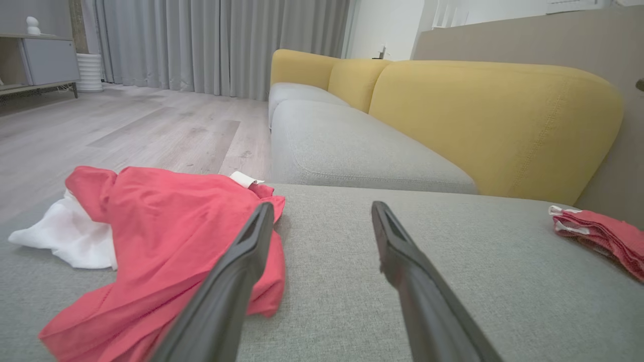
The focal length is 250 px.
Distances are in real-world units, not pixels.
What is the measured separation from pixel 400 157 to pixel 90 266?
669mm

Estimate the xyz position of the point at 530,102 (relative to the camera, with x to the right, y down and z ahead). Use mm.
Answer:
(550, -239, 629)

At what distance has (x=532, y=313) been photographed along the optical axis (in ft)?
0.723

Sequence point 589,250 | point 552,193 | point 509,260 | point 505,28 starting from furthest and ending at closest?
point 505,28
point 552,193
point 589,250
point 509,260

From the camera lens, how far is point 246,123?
213.8 centimetres

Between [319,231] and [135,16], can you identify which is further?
[135,16]

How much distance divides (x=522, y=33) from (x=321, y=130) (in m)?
0.935

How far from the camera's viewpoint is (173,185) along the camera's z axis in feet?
0.847

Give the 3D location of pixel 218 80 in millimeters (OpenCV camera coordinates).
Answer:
(-1366, -1468, 3182)

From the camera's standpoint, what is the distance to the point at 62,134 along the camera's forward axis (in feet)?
4.383

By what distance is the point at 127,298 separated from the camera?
0.151 metres

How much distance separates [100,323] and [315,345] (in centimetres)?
13.2

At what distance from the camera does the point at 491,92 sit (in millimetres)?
741

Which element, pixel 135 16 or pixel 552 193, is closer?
pixel 552 193

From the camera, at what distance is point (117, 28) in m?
2.679

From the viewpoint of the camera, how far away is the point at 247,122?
7.239 feet

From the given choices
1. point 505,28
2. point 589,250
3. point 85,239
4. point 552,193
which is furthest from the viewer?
point 505,28

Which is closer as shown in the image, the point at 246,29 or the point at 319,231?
the point at 319,231

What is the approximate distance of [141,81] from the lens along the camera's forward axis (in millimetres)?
2985

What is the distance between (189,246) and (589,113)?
2.961 feet

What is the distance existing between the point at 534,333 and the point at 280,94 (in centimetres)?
185.1

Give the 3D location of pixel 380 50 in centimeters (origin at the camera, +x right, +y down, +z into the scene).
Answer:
(52.1, -127.1, 217.0)

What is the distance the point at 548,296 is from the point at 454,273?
0.326ft
